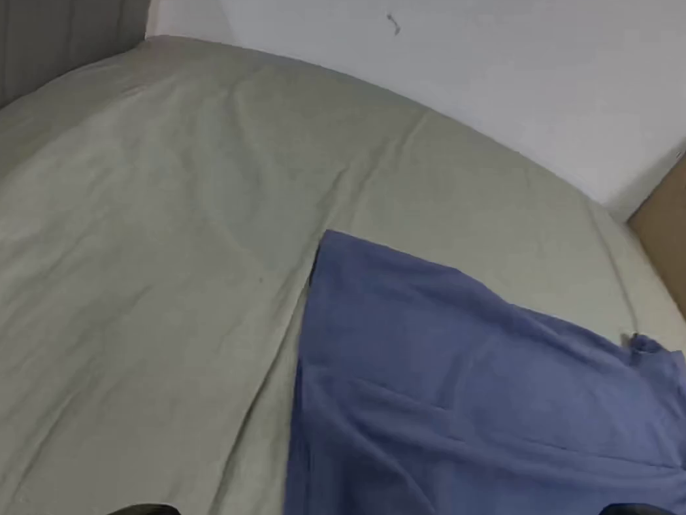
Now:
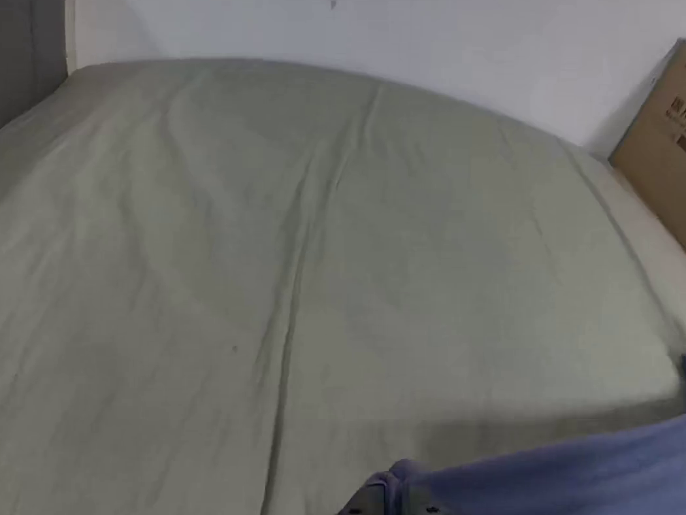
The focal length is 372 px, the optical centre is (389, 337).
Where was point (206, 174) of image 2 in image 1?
[261, 149]
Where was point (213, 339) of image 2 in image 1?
[243, 269]
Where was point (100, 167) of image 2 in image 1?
[170, 122]
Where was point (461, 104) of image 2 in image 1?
[495, 145]
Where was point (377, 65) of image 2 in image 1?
[426, 96]
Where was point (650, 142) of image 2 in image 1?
[666, 211]
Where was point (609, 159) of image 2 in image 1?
[626, 222]
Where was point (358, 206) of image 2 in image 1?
[385, 203]
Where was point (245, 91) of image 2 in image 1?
[305, 92]
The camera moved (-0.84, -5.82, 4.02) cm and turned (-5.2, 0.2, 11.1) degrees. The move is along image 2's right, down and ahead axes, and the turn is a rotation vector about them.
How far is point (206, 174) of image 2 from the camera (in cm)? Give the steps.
Match in image 1: (261, 149)
Lens distortion: too large to triangulate
Estimated depth ≈ 34.6 cm
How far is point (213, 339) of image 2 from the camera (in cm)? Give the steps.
Match in image 1: (243, 269)
Lens distortion: too large to triangulate
Estimated depth ≈ 24.0 cm
